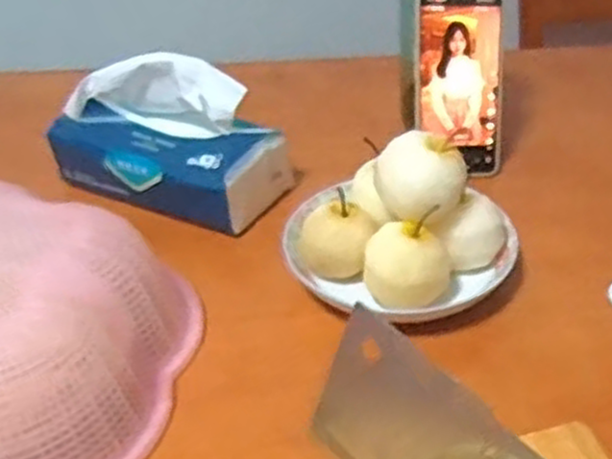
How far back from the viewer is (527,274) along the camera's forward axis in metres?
0.573

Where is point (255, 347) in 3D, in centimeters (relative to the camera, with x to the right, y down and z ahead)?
(-3.1, 7.9, 53.1)

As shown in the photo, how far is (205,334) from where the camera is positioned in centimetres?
54.9

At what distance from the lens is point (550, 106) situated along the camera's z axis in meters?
0.801

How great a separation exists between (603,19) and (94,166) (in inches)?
44.38

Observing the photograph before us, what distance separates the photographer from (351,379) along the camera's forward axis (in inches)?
12.59

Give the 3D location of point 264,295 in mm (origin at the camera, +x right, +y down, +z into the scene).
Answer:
(-26, 48, 571)

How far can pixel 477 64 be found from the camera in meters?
0.658

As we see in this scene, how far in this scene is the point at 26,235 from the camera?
0.501 metres

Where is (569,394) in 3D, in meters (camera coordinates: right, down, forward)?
(0.170, 0.107, 0.475)

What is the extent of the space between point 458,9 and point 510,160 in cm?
15.6

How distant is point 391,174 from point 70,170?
29.5cm

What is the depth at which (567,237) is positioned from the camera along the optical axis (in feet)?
2.027

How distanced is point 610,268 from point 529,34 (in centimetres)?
101.1

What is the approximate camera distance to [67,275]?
0.471 metres

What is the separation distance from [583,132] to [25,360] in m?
0.566

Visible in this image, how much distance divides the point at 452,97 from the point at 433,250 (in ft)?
0.662

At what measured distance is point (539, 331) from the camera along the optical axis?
20.58 inches
